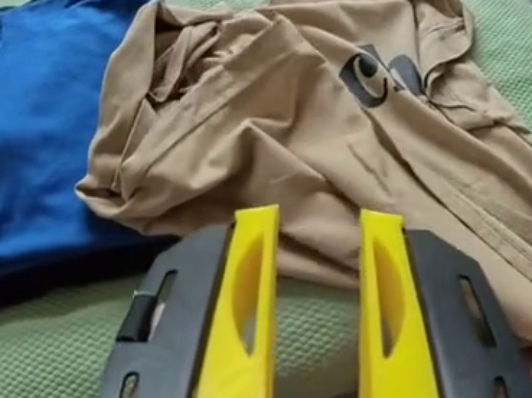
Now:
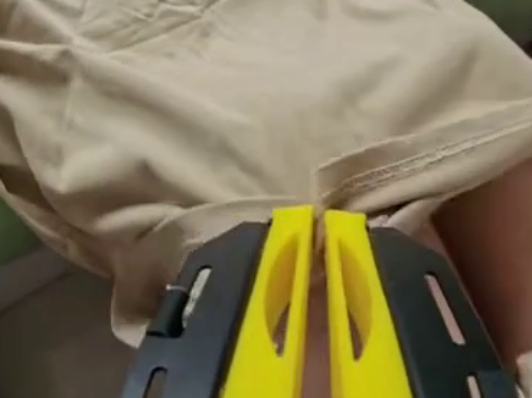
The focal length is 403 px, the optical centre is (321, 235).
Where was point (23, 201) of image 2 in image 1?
out of view
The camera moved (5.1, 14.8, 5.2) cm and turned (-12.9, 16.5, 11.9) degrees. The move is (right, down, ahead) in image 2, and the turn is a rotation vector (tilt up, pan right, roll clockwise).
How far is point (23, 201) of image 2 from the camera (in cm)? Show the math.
In image 1: out of view, so can't triangulate
Estimated depth ≈ 25.4 cm
